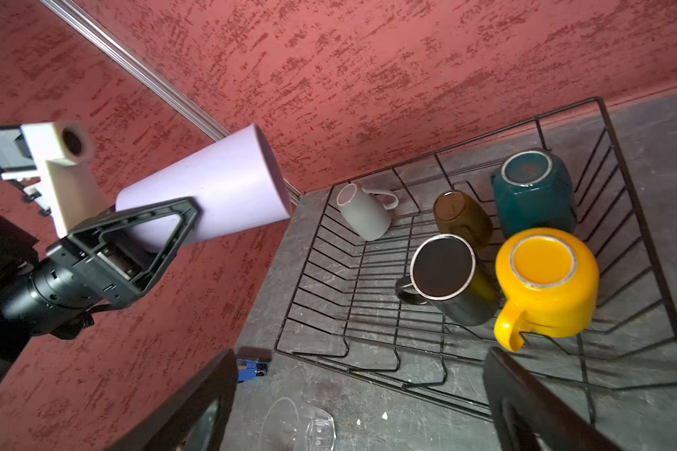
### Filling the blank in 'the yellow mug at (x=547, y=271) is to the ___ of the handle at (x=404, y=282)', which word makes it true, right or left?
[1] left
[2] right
[2]

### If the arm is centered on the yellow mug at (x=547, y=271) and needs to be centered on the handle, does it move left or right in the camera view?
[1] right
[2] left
[2]

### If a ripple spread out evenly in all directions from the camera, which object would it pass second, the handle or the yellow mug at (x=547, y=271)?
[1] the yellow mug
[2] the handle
[2]

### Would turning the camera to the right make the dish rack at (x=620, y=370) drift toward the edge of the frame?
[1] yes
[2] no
[2]

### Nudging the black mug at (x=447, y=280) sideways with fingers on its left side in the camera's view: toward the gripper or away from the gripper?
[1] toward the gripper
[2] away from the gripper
[2]

